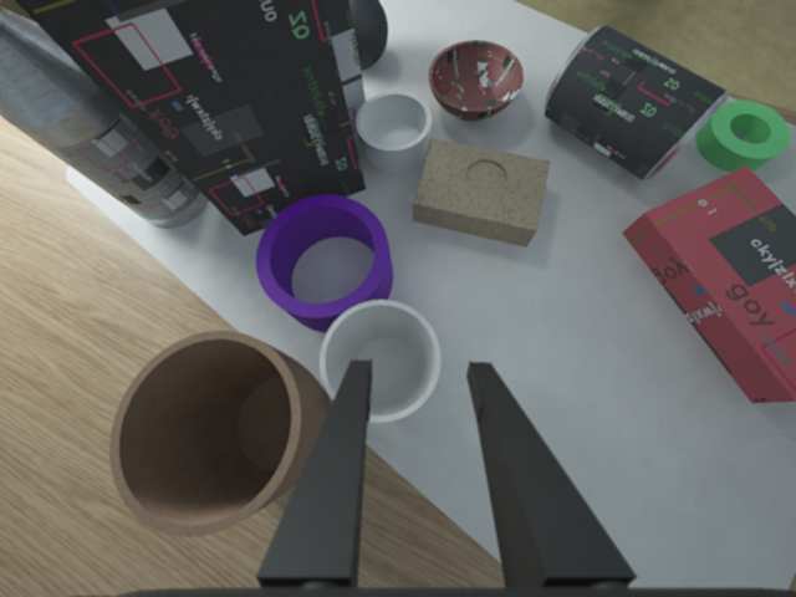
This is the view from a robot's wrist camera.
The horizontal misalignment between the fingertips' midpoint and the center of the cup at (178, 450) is 10.3 cm.
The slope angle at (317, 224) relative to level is 90°.
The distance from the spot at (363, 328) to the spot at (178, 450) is 13.1 cm.
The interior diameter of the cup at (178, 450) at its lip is 8.2 cm.
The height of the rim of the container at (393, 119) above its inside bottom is 2.9 cm.
